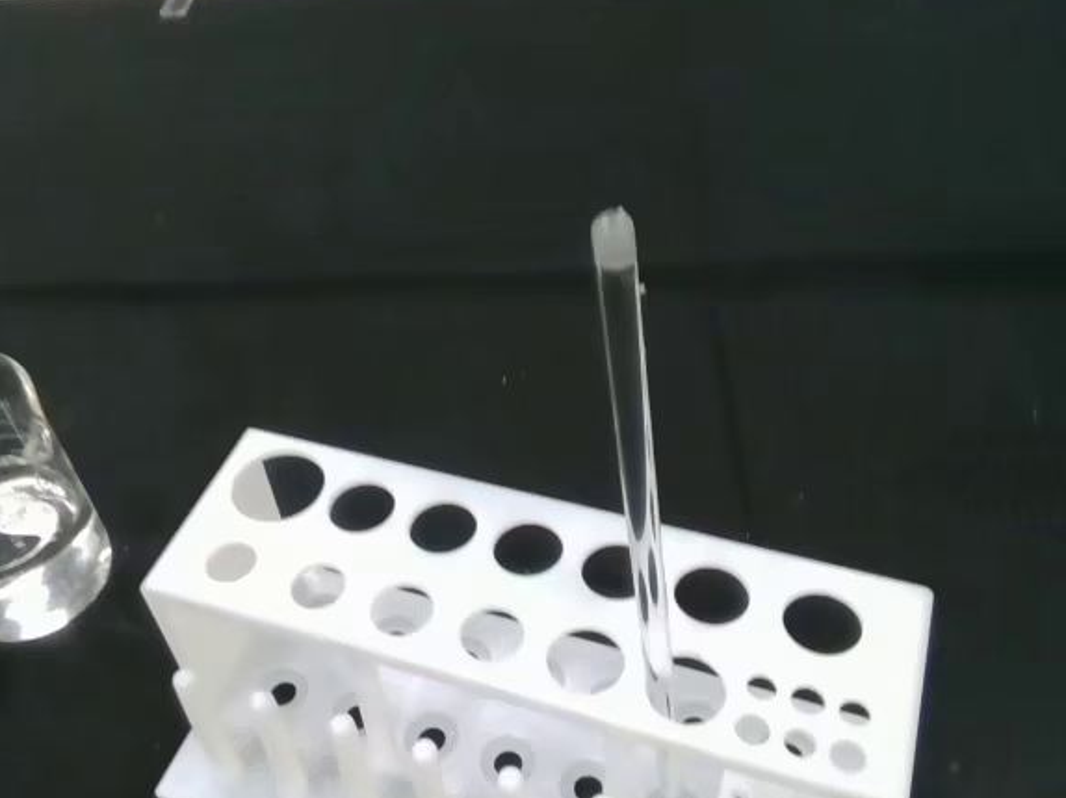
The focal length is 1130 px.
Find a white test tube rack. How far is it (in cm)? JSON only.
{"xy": [407, 669], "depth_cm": 32.8}
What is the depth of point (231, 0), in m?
0.807
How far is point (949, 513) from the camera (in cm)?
45.5
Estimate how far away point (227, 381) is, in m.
0.539
